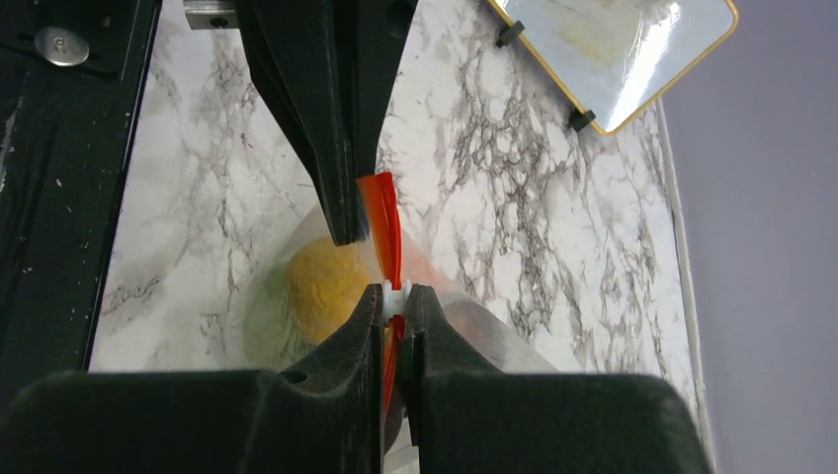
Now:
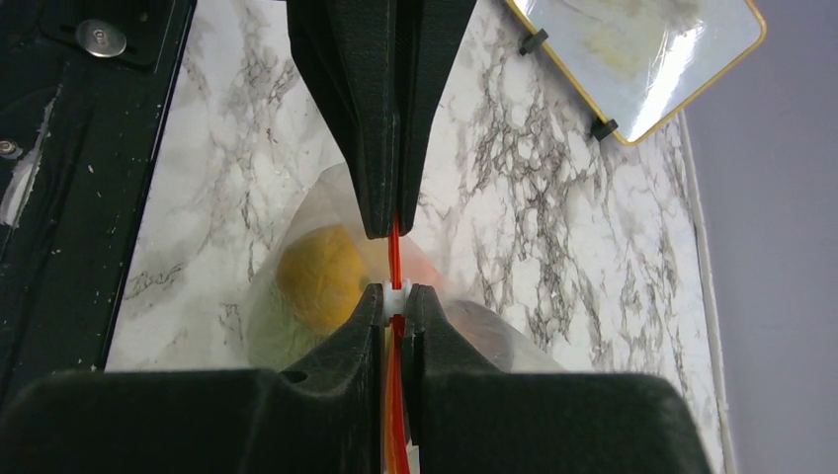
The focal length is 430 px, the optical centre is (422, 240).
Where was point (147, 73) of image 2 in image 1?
[113, 80]
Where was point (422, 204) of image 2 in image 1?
[402, 204]
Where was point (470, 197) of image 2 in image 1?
[450, 194]
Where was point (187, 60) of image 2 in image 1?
[154, 66]
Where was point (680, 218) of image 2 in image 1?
[658, 205]
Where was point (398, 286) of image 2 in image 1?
on the gripper
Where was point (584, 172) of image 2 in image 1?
[563, 163]
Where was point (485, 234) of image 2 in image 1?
[466, 230]
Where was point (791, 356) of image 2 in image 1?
[763, 337]
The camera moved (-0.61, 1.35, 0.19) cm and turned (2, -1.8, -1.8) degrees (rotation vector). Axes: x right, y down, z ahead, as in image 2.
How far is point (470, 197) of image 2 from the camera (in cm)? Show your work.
Same point in image 1: (450, 194)
Lens distortion: small
With the camera's turn undone = (450, 194) rotated by (-2, 1.8, 1.8) degrees = (465, 210)
Parallax in y = 210 - 197 = 13 px
Pixels from centre = 210 - 240 = -30 px
Depth = (focal length * move down - pixels from centre * move ahead) / parallax = (430 * 1.35 - (-30) * 0.19) / 13 = (580.5 - (-5.7)) / 13 = 586.2 / 13 = 45.1 cm
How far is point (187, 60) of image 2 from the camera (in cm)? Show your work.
Same point in image 1: (154, 66)
Lens distortion: small
With the camera's turn undone = (154, 66) rotated by (-2, 1.8, 1.8) degrees = (181, 78)
Parallax in y = 78 - 60 = 18 px
Pixels from centre = 78 - 240 = -162 px
Depth = (focal length * move down - pixels from centre * move ahead) / parallax = (430 * 1.35 - (-162) * 0.19) / 18 = (580.5 - (-30.78)) / 18 = 611.28 / 18 = 34.0 cm
